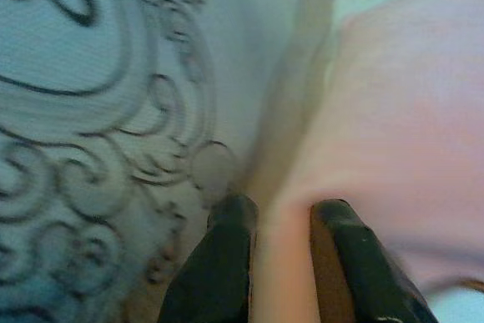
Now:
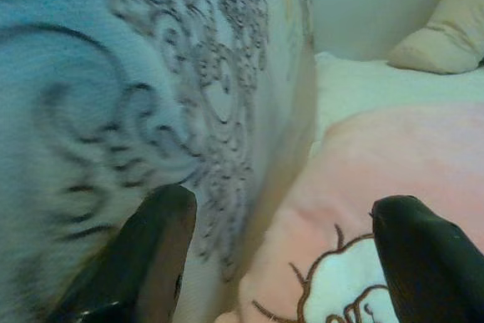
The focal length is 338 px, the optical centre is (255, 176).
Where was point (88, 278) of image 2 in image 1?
on the gripper
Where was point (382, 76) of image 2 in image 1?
out of view
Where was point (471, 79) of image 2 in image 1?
out of view
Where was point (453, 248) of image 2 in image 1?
on the gripper
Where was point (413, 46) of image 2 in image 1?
out of view
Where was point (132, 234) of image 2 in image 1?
on the gripper
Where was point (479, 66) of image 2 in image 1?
out of view
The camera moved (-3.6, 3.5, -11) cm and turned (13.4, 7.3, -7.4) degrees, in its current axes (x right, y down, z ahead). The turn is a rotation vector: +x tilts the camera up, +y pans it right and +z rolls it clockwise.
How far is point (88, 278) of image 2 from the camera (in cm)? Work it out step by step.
Match in image 1: it moves with the camera, so can't triangulate
Depth ≈ 6.9 cm
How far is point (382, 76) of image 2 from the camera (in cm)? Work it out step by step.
Match in image 1: out of view, so can't triangulate
Depth ≈ 89.6 cm
